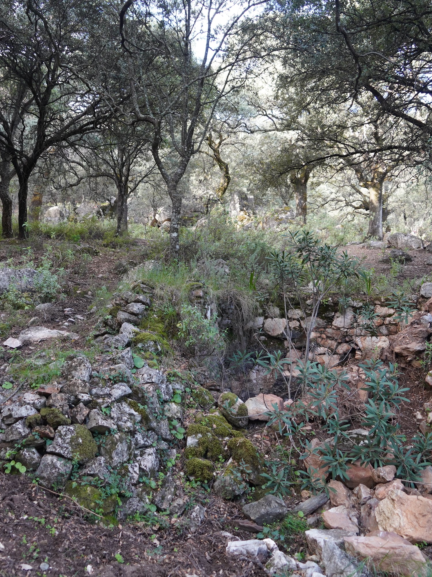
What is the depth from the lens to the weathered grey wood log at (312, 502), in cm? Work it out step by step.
Edge pixels: (292, 511), (325, 493)
Physical size across the line of sight ≈ 29.9 cm
Size in pixels = √((325 − 292)² + (511 − 493)²) = 38 px
Focal length ≈ 410 px
Distance from the camera = focal length × physical size / size in pixels = 410 × 29.9 / 38 = 322.6 cm
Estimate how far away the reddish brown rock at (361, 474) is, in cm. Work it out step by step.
Edge pixels: (344, 482), (375, 483)
Physical size across the line of sight ≈ 27.4 cm
Size in pixels = √((375 − 344)² + (483 − 482)²) = 31 px
Distance from the camera = focal length × physical size / size in pixels = 410 × 27.4 / 31 = 362.4 cm
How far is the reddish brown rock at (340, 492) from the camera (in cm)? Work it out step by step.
Edge pixels: (335, 480), (335, 506)
Physical size across the line of sight ≈ 22.1 cm
Size in pixels = 506 − 480 = 26 px
Distance from the camera = focal length × physical size / size in pixels = 410 × 22.1 / 26 = 348.5 cm
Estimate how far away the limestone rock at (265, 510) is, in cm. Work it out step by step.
Edge pixels: (245, 516), (282, 499)
Physical size across the line of sight ≈ 31.3 cm
Size in pixels = √((282 − 245)² + (516 − 499)²) = 41 px
Distance from the camera = focal length × physical size / size in pixels = 410 × 31.3 / 41 = 313.0 cm
